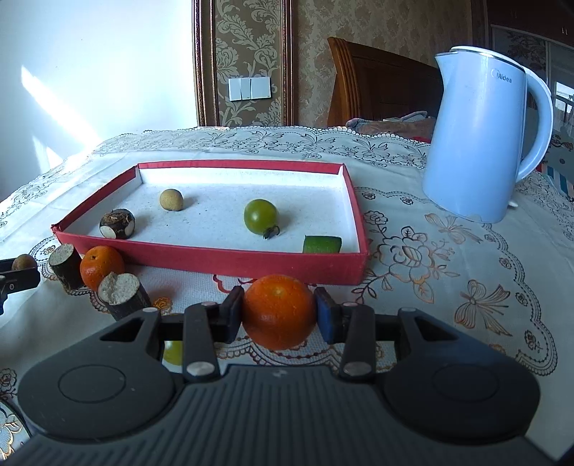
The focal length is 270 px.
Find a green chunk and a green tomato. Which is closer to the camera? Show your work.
Green chunk: at (315, 245), depth: about 20.3 cm
Green tomato: at (260, 215), depth: about 24.8 cm
Depths: 20.3 < 24.8
Closer: green chunk
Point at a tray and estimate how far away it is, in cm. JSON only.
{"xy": [206, 237], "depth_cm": 26.4}
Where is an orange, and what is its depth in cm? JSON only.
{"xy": [280, 316], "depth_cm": 11.5}
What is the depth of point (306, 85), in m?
1.09
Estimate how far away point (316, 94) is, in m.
1.14
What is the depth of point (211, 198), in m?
0.33
